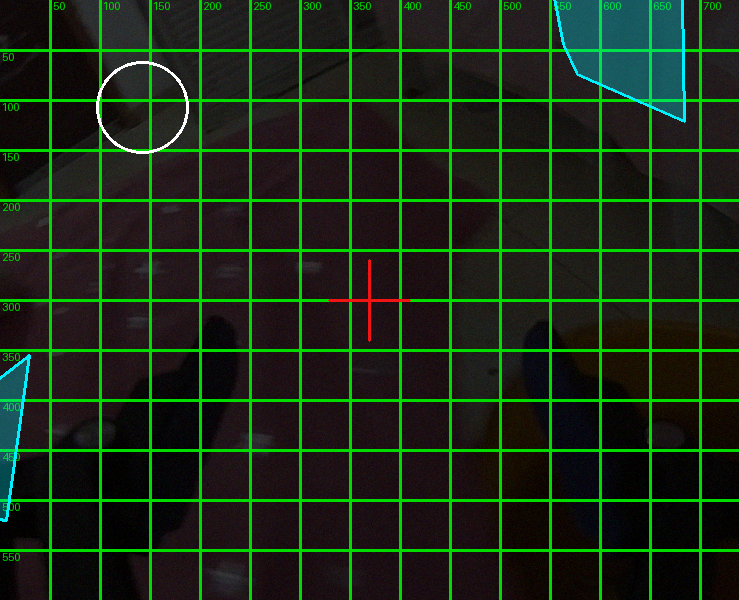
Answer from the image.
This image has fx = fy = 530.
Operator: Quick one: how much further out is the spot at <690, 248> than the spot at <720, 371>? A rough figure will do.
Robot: 66 cm
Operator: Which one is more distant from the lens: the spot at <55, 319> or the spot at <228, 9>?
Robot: the spot at <228, 9>
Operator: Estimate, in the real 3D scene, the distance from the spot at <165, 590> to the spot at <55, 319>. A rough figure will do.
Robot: 18 cm
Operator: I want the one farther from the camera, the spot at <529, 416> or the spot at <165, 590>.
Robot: the spot at <529, 416>
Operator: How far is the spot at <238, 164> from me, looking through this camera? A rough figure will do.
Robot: 31 cm
